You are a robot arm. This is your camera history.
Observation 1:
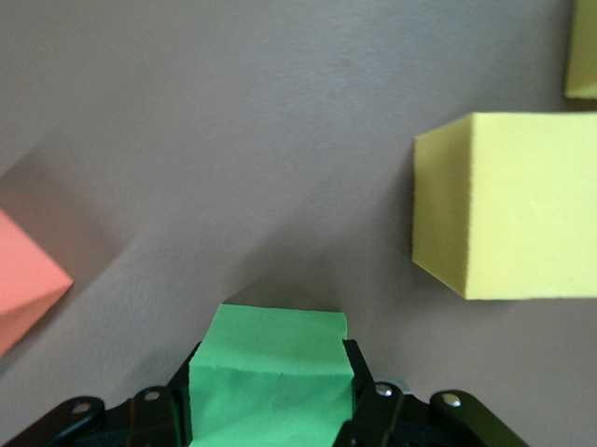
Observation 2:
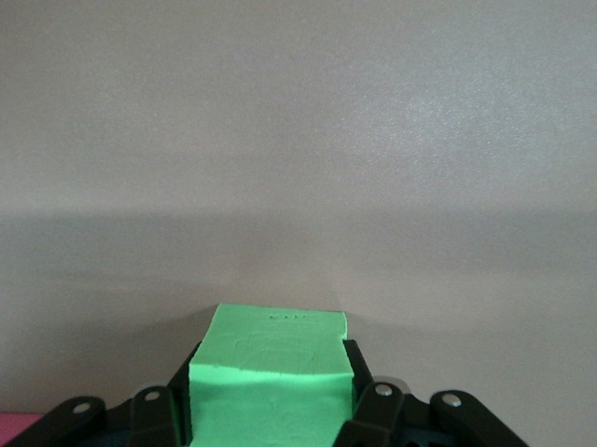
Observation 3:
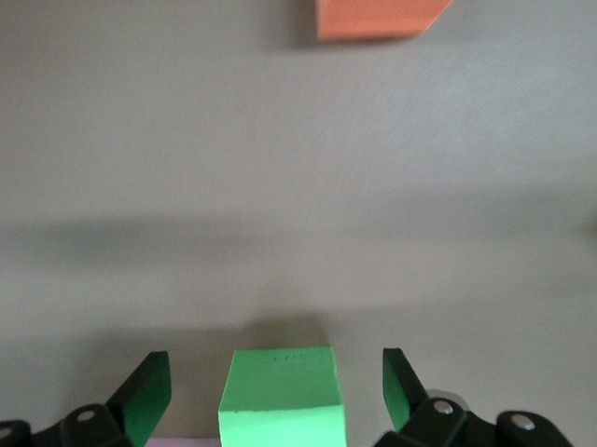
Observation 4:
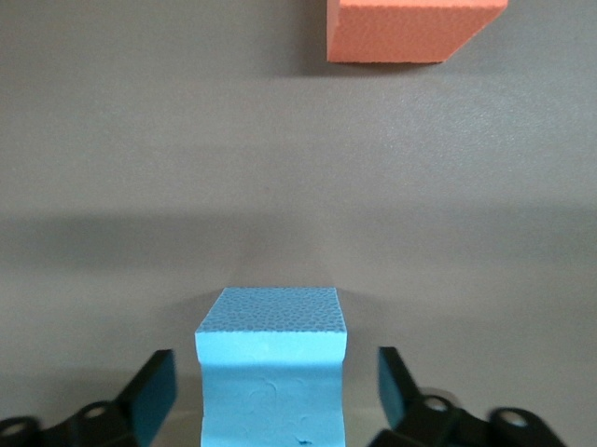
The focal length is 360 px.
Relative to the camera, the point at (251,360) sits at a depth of 0.137 m.
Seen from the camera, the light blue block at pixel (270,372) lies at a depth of 0.138 m.
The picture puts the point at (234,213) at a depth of 0.191 m.
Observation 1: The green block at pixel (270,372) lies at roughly 0.118 m from the camera.
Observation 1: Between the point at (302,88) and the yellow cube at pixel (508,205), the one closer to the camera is the yellow cube at pixel (508,205).
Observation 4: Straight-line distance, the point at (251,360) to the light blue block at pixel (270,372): 0.009 m.
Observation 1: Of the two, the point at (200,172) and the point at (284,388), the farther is the point at (200,172).
